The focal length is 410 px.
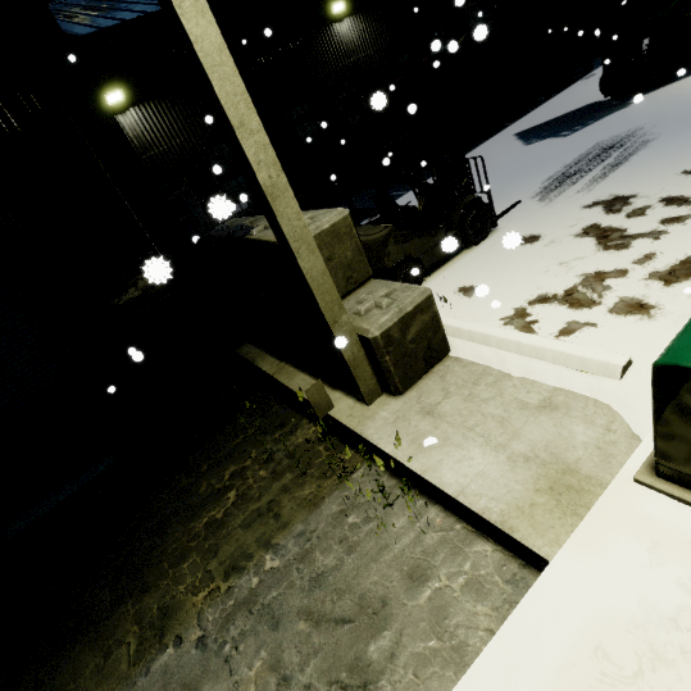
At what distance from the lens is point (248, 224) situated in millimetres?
6598

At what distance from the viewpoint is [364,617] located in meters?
3.32

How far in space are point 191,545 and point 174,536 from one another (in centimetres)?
41

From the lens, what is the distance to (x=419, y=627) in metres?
3.10

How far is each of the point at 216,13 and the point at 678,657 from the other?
18.0 meters

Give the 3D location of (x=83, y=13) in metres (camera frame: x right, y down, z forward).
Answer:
(-5.87, -7.44, 8.99)

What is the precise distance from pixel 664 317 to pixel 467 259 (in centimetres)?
314

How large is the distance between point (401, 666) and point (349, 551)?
1073mm

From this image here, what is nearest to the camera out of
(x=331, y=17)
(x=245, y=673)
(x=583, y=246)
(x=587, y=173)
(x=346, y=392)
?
(x=245, y=673)

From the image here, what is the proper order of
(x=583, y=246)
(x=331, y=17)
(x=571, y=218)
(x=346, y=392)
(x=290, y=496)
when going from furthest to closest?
1. (x=331, y=17)
2. (x=571, y=218)
3. (x=583, y=246)
4. (x=346, y=392)
5. (x=290, y=496)

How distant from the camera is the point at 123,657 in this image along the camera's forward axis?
3.94 metres

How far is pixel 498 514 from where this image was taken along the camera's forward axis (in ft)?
10.7

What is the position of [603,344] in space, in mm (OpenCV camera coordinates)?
(2513, -10, 4116)

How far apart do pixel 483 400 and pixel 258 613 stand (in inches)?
117

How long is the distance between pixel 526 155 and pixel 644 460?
9.44 meters

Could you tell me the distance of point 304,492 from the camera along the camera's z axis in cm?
480

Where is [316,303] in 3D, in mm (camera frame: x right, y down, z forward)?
(-311, -437, 4254)

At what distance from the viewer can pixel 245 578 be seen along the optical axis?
4121mm

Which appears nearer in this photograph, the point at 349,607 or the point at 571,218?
the point at 349,607

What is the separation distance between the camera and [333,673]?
3.07m

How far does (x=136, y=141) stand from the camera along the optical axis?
511 inches

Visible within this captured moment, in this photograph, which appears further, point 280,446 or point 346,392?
point 280,446

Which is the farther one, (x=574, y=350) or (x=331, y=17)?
(x=331, y=17)
